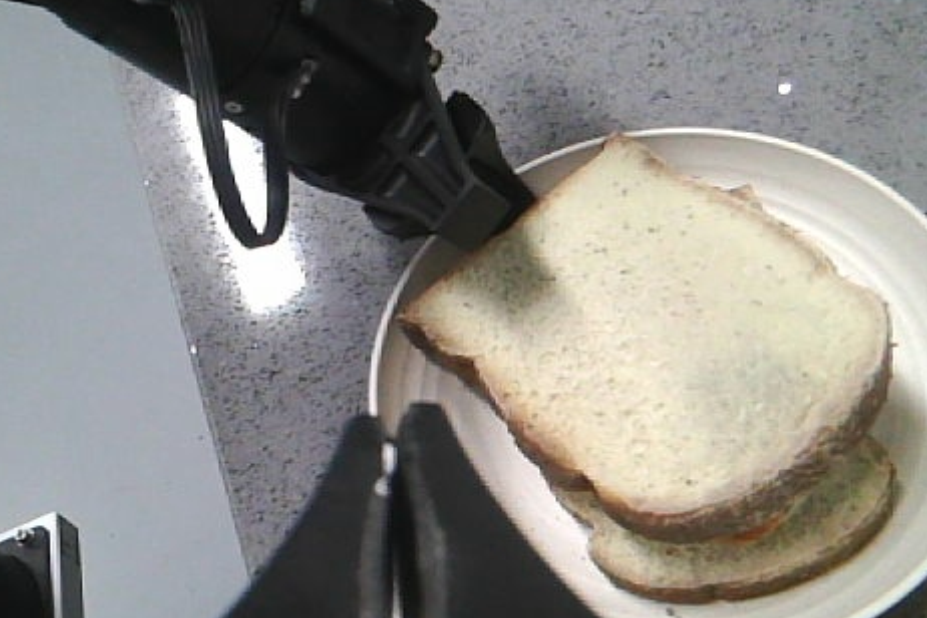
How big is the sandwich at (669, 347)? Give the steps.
True span ≈ 14.6 cm
Edges: (546, 198), (844, 558)
Apparent span = √((844 − 546)² + (558 − 198)²) = 467 px
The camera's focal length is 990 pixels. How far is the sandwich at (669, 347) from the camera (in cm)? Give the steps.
Depth = focal length × true span / apparent span = 990 × 14.6 / 467 = 31.0 cm
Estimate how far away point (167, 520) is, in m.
1.337
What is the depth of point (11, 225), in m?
1.824
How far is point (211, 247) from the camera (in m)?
0.453
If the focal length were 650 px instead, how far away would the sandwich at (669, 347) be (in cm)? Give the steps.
Depth = focal length × true span / apparent span = 650 × 14.6 / 467 = 20.3 cm
